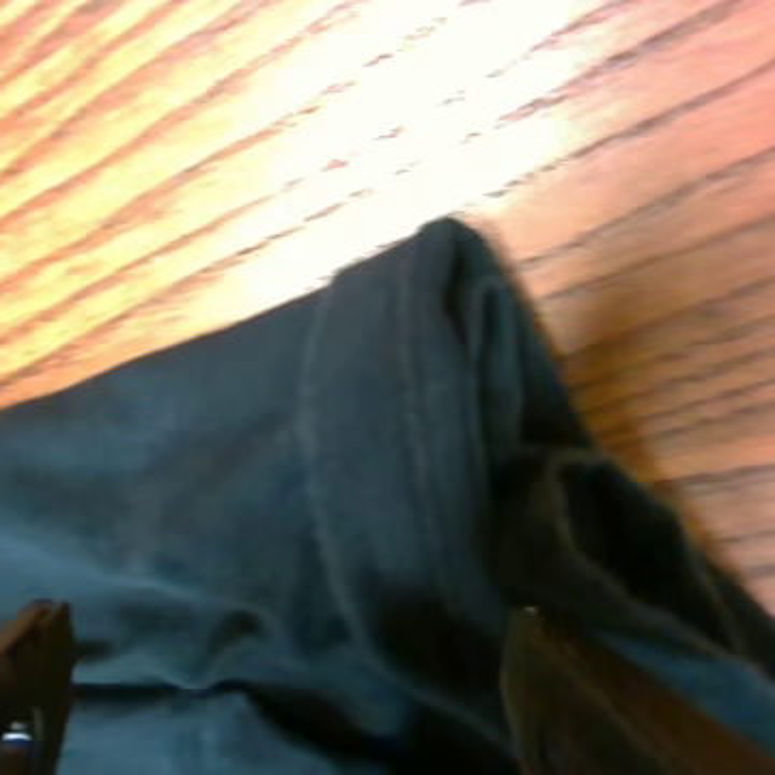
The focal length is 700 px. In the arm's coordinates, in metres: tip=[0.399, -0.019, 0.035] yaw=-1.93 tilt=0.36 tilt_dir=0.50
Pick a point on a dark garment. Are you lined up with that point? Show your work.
Dark garment: pixel (296, 502)
Where the gripper would land: (333, 550)
Offset right in the picture ≈ -0.009 m
Offset up in the picture ≈ 0.005 m
Picture right, in the arm's axes = (cos(yaw), sin(yaw)) = (cos(-1.93), sin(-1.93)) = (-0.352, -0.936)
Picture up, in the arm's axes = (-sin(yaw), cos(yaw)) = (0.936, -0.352)
Move = offset right × picture right + offset up × picture up = -0.009 × (-0.352, -0.936) + 0.005 × (0.936, -0.352) = (0.008, 0.007) m
New position = tip + move = (0.399, -0.019) + (0.008, 0.007) = (0.407, -0.012) m
Distance to move = √(0.008² + 0.007²) = 0.011 m
Lined up (within 0.02 m)? 0.011 < 0.02, so yes
